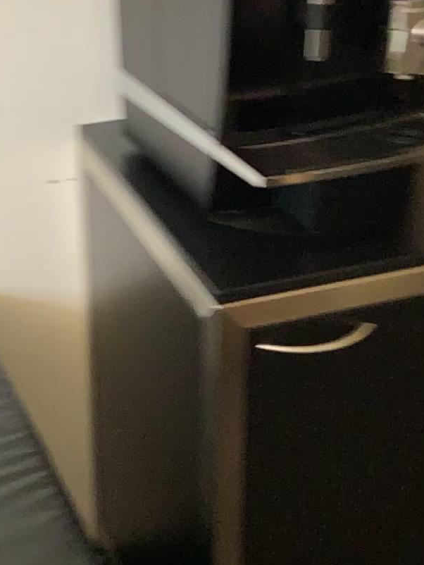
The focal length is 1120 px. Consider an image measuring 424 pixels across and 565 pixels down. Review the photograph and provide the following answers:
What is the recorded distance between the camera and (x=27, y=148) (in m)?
1.78

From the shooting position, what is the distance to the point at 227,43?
1326mm

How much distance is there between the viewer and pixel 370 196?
1518mm

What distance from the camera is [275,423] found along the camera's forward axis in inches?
58.0

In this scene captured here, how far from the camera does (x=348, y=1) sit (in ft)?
4.48

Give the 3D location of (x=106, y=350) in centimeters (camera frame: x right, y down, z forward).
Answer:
(-19, 12, 201)

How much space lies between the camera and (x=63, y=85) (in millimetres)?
1757

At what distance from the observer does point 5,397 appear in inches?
66.5

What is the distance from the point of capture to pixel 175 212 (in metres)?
1.56

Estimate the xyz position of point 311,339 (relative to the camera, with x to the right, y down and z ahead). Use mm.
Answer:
(124, 71, 1439)

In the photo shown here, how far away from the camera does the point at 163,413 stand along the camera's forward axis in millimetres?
2119
